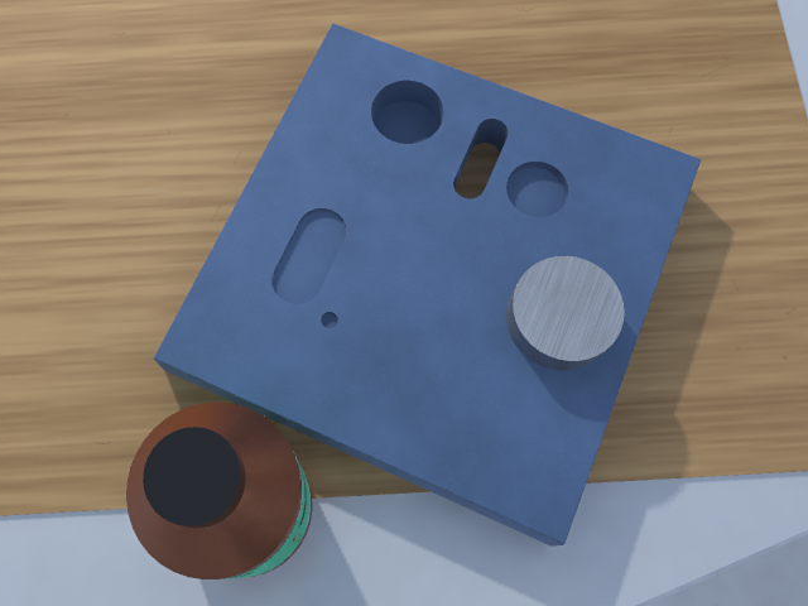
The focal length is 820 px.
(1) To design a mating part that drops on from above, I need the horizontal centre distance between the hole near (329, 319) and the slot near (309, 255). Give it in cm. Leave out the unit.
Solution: 3
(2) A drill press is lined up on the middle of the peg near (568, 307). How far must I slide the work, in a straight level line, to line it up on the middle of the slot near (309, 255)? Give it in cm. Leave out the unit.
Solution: 12
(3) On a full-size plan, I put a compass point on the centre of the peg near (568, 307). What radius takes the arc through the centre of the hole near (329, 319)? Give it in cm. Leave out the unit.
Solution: 10
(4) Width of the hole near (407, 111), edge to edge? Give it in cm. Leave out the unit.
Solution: 4
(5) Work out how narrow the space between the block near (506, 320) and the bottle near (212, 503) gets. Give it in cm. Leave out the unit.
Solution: 1
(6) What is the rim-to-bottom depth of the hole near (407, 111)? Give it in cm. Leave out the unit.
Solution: 2
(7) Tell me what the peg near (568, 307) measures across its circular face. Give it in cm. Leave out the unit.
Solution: 5
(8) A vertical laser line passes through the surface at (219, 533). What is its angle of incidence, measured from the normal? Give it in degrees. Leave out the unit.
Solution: 56
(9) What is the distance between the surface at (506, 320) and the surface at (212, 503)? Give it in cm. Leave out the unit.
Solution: 18
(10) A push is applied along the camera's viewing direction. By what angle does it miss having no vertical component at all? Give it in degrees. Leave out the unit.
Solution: 72
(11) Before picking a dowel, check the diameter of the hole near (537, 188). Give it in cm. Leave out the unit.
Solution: 3
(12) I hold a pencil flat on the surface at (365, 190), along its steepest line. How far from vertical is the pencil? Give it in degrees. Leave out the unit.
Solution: 90
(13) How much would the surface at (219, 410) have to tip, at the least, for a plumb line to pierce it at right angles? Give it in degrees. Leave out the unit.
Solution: 56
